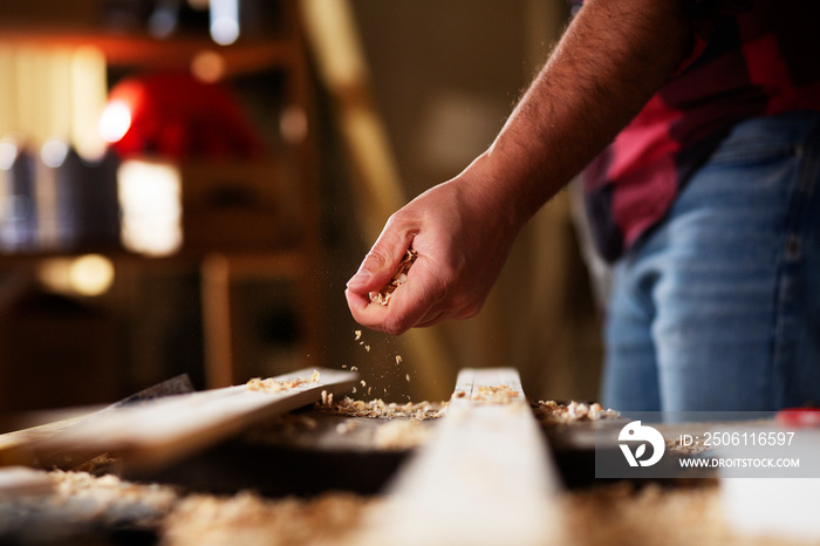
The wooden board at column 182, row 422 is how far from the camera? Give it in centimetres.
Roughly 67.5 cm
